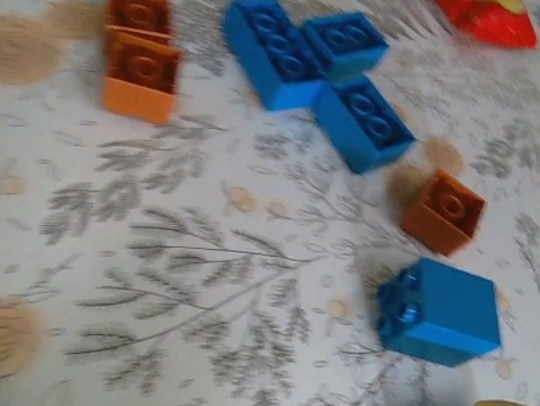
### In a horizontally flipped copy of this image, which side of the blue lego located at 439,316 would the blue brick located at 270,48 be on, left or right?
right

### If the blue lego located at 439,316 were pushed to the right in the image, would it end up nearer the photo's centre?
no

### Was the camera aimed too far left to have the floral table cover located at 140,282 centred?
no

